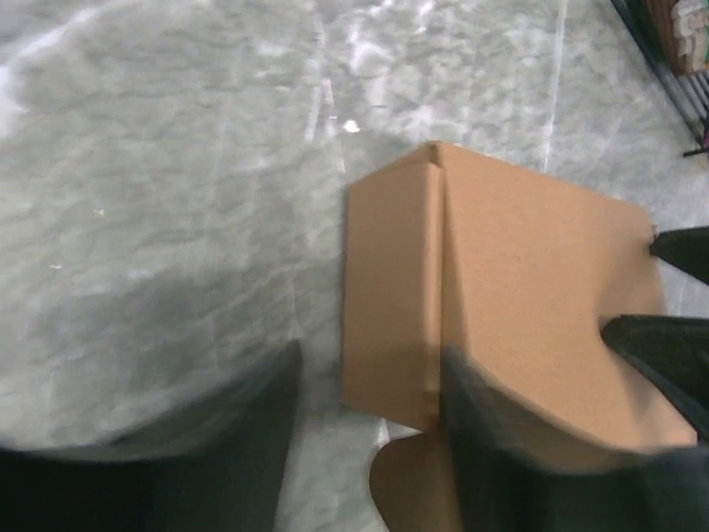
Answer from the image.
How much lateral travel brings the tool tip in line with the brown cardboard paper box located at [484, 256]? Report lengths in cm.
3.8 centimeters right to line up with the brown cardboard paper box located at [484, 256].
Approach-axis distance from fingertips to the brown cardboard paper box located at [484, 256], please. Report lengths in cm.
3.6 centimeters or so.
